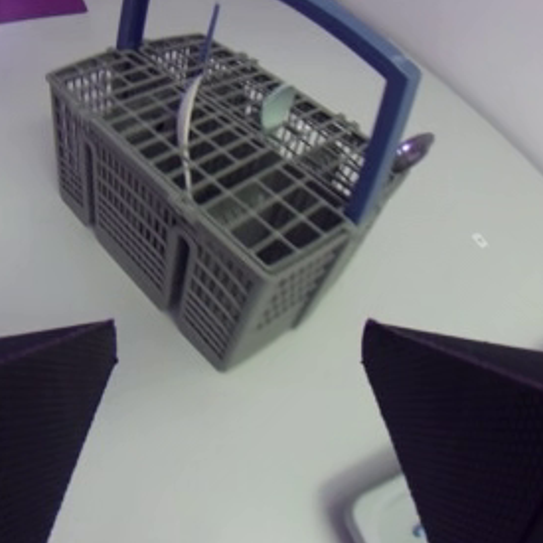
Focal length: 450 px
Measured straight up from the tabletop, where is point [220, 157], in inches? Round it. around 5 in
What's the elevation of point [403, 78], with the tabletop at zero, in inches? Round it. around 8 in
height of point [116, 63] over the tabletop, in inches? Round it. around 5 in
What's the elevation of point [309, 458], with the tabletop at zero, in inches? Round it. around 0 in
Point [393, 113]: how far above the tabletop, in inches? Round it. around 7 in
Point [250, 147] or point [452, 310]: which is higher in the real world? point [250, 147]
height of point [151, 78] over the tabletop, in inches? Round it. around 5 in
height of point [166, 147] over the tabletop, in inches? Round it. around 5 in
